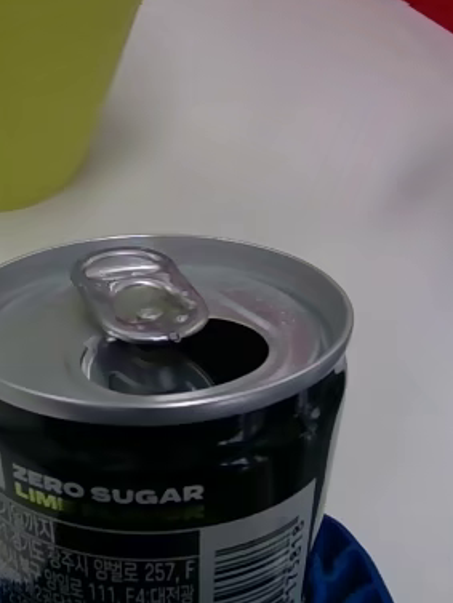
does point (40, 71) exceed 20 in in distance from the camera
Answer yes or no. no
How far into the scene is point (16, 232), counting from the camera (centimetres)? 40.2 cm
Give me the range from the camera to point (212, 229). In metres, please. 0.460 m
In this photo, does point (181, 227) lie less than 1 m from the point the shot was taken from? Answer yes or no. yes
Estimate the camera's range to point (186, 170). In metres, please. 0.483 m
